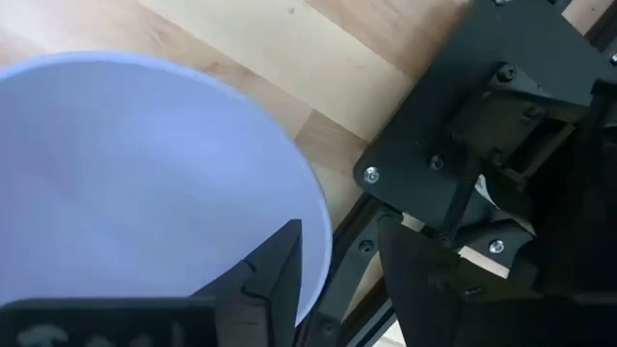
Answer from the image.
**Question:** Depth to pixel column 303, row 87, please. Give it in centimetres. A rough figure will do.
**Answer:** 18 centimetres

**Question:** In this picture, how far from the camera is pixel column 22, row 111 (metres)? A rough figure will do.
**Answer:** 0.10 metres

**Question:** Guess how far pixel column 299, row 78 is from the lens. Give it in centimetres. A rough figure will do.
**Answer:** 18 centimetres

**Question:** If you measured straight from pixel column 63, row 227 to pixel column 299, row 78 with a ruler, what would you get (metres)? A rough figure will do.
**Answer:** 0.14 metres

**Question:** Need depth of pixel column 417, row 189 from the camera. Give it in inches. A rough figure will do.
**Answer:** 7 inches

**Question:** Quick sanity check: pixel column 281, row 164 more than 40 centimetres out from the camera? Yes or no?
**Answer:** no

